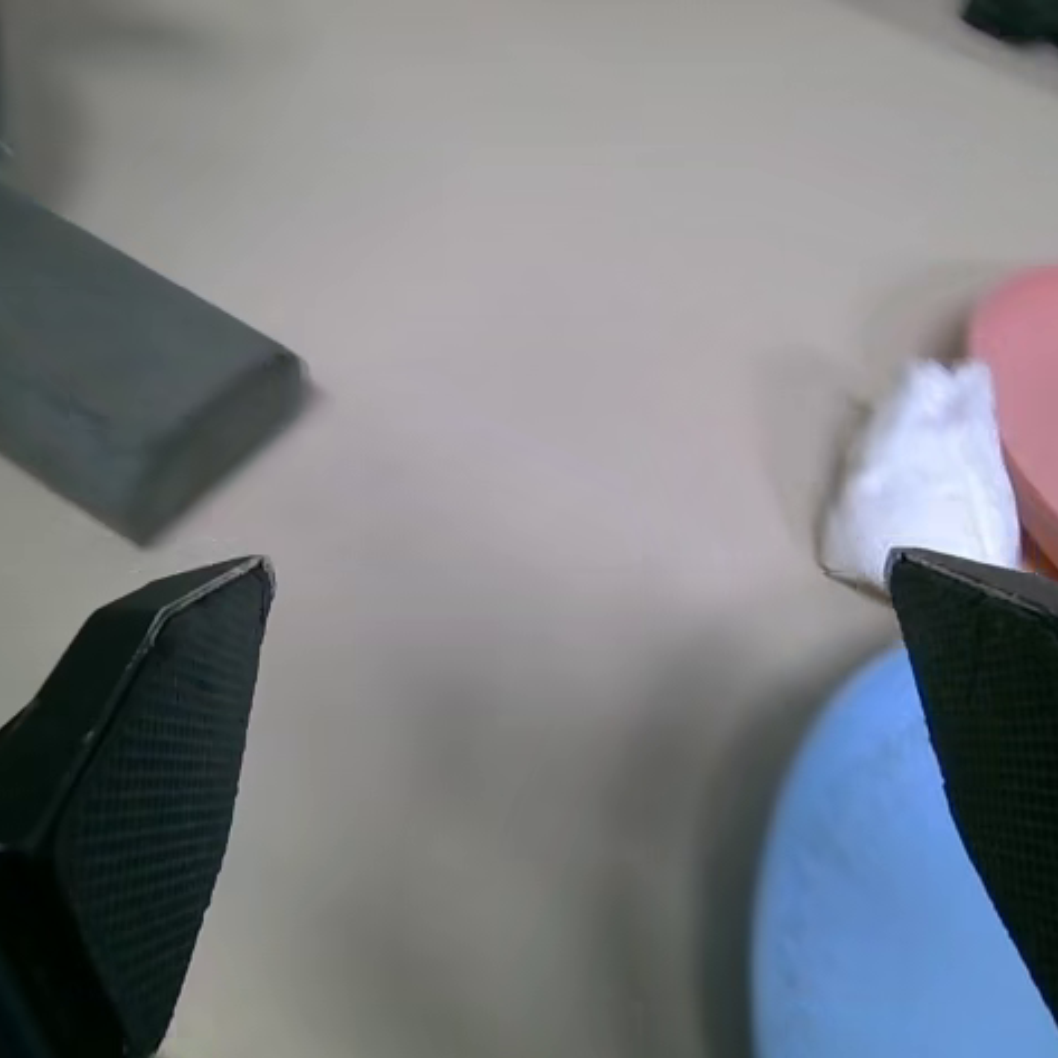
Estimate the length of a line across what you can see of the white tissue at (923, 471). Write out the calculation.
True span ≈ 4.5 cm
Edge pixels: (842, 485), (1001, 458)
Span in pixels = √((1001 - 842)² + (485 - 458)²) = 161 px
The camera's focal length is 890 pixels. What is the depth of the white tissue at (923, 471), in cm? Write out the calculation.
Distance from the camera = focal length × true span / span in pixels = 890 × 4.5 / 161 = 24.9 cm
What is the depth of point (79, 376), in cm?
19.3
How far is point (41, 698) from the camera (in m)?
0.066
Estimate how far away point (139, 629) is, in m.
0.073
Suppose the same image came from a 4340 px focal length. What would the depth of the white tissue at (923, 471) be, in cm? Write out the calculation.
Distance from the camera = focal length × true span / span in pixels = 4340 × 4.5 / 161 = 121.3 cm
